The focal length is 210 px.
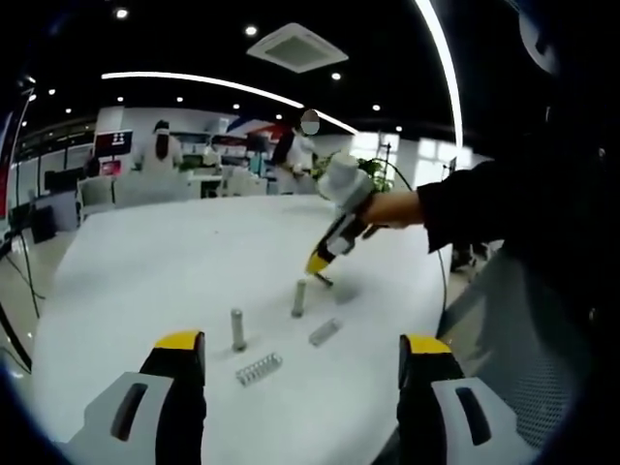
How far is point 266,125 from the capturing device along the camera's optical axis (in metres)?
5.185

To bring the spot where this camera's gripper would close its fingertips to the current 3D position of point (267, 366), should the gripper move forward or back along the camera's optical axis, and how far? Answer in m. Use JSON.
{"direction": "forward", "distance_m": 0.077}

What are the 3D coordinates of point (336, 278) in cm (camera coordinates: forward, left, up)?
(41.1, -5.9, -7.8)

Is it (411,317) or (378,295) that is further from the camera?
(378,295)

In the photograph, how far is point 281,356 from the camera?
21.0cm

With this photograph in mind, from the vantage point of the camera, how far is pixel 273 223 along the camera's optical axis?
75.2 cm

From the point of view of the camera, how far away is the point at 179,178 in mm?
2030

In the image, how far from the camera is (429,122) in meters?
3.528

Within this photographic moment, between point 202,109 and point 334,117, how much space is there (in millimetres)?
3472

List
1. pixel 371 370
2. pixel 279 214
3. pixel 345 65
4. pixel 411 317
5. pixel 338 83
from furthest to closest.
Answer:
pixel 338 83 > pixel 345 65 > pixel 279 214 > pixel 411 317 > pixel 371 370

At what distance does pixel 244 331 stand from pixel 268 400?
0.343 feet

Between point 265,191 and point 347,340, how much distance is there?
3.366 m

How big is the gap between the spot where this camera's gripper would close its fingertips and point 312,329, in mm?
160

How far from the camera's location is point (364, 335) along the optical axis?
0.258 m

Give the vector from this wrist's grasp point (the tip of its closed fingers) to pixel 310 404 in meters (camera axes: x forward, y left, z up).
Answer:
(0.037, 0.001, -0.101)

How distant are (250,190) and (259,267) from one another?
2.885 m

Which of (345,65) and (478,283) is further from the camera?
(345,65)

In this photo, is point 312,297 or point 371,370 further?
point 312,297

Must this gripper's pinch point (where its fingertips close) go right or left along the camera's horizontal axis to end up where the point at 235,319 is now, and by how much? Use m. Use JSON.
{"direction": "left", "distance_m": 0.077}

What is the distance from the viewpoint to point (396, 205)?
27.4 centimetres

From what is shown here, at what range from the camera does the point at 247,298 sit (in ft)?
1.007

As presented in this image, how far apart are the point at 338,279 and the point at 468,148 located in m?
5.338

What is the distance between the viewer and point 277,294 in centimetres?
33.1

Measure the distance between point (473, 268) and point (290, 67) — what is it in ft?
13.772

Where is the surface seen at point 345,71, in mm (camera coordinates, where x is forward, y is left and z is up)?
(2603, -649, 2902)

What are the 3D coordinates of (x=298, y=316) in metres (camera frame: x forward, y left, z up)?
(0.285, 0.013, -0.111)

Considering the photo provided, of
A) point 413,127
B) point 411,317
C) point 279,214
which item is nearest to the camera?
point 411,317
